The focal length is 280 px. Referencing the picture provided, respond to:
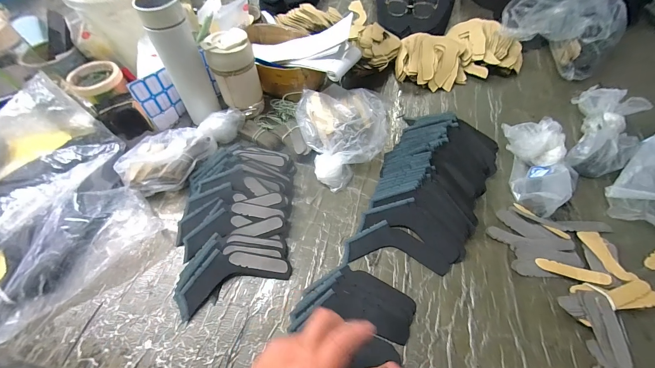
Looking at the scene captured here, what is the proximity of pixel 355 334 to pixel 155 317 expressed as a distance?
0.962 ft

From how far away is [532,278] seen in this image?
391mm

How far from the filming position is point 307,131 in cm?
51.0

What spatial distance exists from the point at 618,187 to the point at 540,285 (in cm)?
19.7

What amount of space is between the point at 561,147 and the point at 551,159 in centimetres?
2.2

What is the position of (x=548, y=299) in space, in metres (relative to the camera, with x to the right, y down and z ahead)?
(0.300, 0.157, 0.374)

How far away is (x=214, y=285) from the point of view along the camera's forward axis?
39.0 cm

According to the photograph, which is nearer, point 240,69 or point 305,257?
point 305,257

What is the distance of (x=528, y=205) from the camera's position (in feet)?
1.448

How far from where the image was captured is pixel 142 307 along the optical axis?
38.3 cm

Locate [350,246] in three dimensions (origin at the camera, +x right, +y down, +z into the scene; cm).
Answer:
(3.6, 9.8, 42.6)

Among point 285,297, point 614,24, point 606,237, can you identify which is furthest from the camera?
point 614,24

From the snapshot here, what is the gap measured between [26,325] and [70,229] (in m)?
0.136

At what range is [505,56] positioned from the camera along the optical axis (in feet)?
2.045

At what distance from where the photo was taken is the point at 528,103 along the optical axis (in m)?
0.578

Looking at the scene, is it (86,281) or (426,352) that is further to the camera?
(86,281)

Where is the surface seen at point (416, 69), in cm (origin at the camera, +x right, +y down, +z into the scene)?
(19.8, -25.4, 61.0)

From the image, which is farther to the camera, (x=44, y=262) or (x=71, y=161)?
(x=71, y=161)

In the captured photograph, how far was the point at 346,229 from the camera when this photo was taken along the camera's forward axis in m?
0.445

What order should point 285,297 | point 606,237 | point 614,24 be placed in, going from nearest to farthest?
point 285,297
point 606,237
point 614,24

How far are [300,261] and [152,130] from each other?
41.0 cm

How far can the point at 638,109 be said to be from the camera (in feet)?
1.542

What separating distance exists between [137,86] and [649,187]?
0.816 meters
